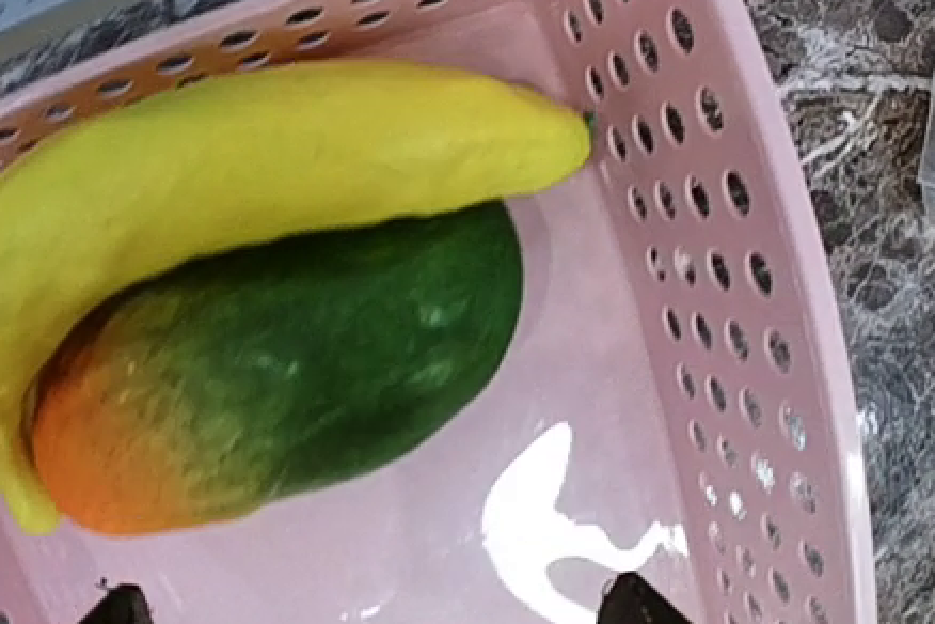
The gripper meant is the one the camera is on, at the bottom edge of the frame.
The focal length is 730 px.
Q: Tell me if the banana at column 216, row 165 is further right than the fingers.
A: No
Q: which way to nudge the arm for the pink basket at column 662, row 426, left or right
A: Right
Q: Still short of the banana after the jaws advance 1.4 in straight ahead?
A: Yes
Q: Which one, up or down in the camera frame, makes the tool point straight at the banana?
A: Up
